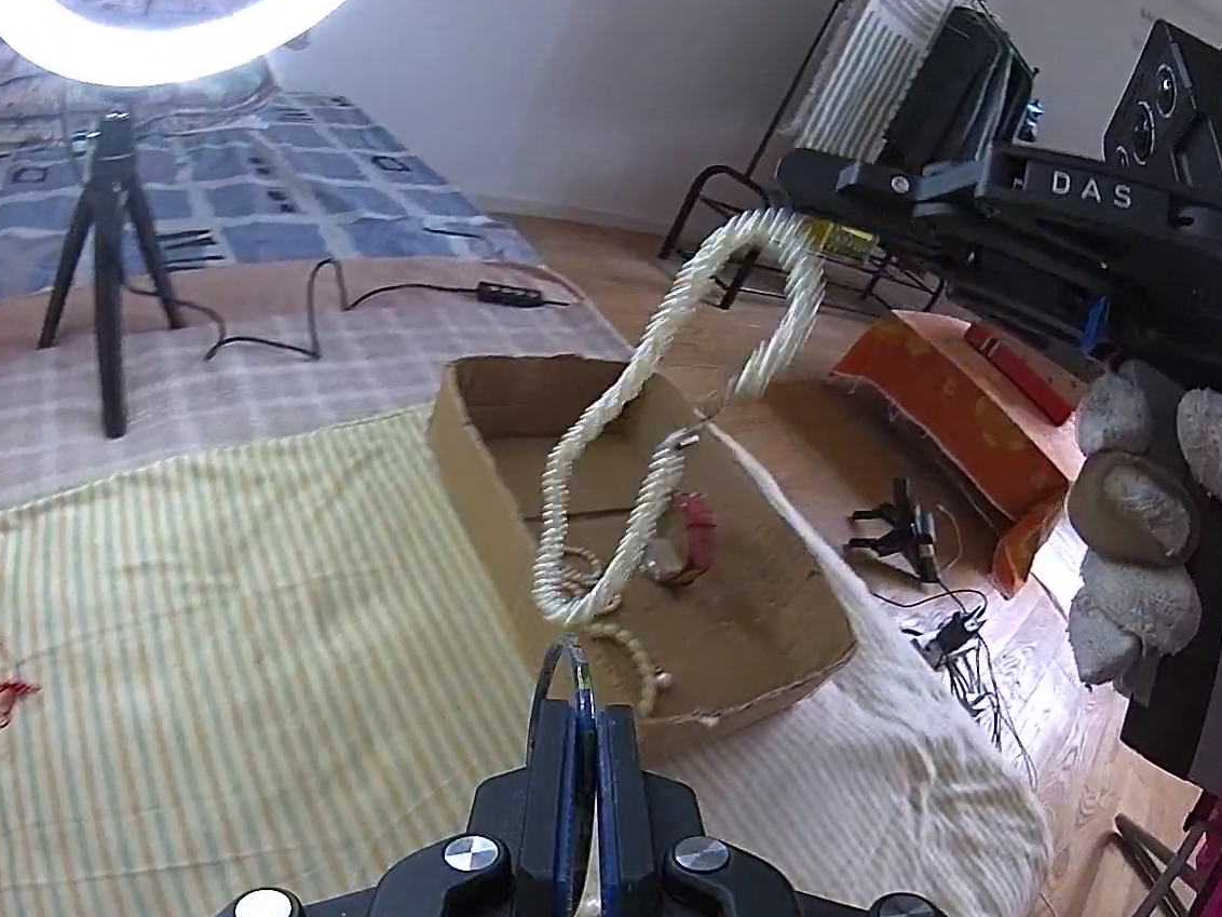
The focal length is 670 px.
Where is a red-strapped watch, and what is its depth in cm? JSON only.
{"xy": [689, 537], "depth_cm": 37.6}
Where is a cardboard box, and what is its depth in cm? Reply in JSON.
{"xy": [755, 634], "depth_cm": 40.5}
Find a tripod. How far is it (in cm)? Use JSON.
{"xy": [113, 190], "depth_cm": 28.3}
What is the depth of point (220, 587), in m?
0.299
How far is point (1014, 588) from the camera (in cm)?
136.8
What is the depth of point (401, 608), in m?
0.332
